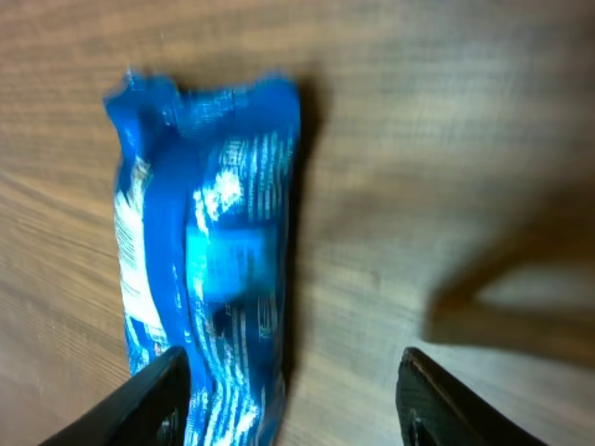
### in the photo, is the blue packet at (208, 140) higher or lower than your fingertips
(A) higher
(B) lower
(A)

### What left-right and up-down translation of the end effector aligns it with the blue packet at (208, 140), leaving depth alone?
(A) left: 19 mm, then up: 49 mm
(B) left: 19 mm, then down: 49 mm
(A)

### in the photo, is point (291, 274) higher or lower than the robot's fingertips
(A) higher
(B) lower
(A)

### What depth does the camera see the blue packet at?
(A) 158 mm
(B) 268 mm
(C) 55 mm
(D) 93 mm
(D)

